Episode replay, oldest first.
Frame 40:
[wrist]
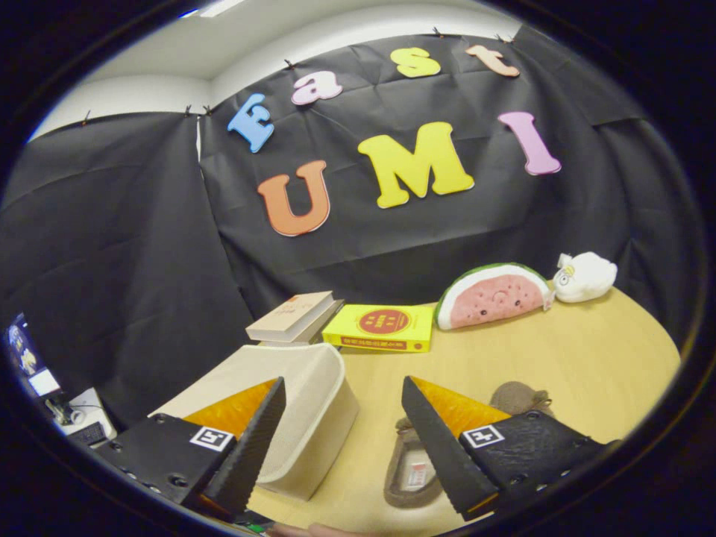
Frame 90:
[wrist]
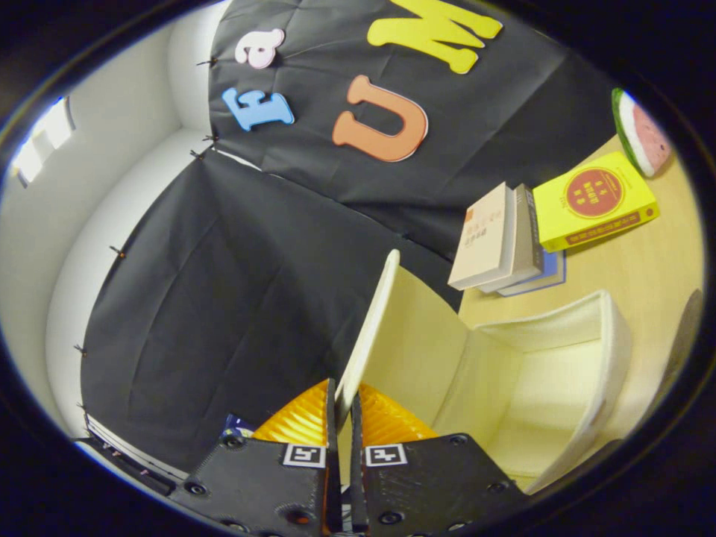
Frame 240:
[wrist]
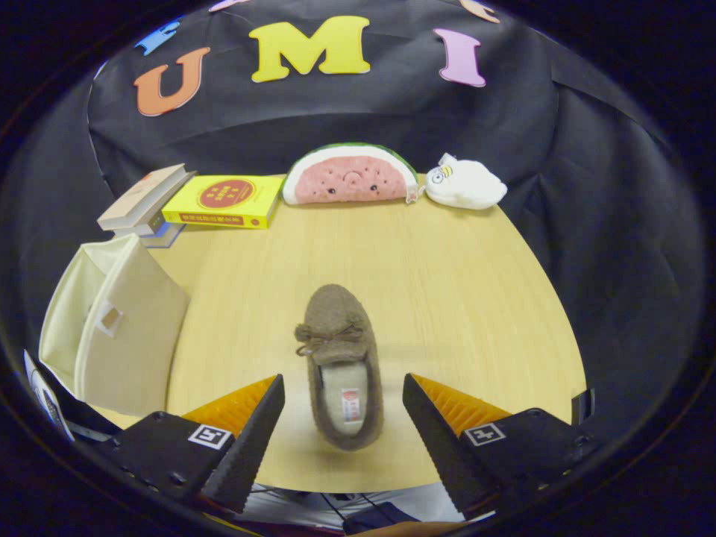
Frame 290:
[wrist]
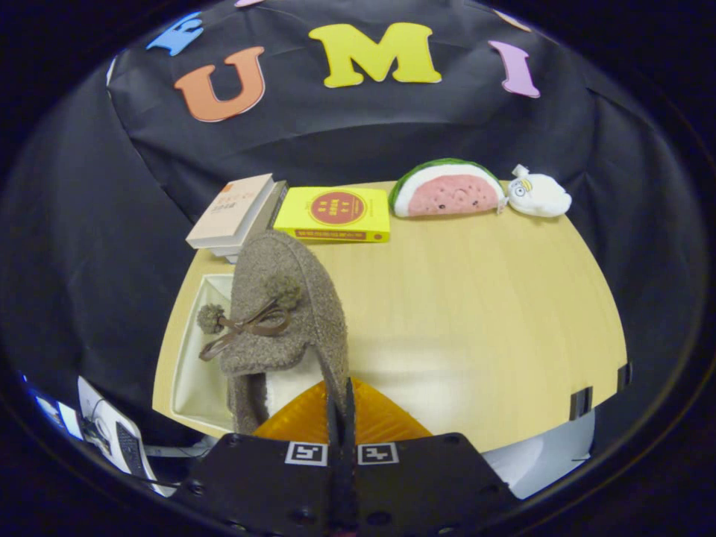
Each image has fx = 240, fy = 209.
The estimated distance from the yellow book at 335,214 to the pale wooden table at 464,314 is 38 centimetres.
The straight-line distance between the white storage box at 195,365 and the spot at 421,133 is 91 centimetres.
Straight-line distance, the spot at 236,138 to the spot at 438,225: 75 centimetres.
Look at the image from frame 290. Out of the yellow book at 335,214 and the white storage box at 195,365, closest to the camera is the white storage box.
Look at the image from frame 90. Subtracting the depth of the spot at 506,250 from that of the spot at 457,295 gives 59 centimetres.
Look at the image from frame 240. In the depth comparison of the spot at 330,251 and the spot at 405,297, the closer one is the spot at 405,297.
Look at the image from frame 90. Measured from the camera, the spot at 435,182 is 78 centimetres away.
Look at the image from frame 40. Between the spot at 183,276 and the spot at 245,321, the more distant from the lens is the spot at 245,321.
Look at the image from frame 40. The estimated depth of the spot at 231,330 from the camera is 101 centimetres.
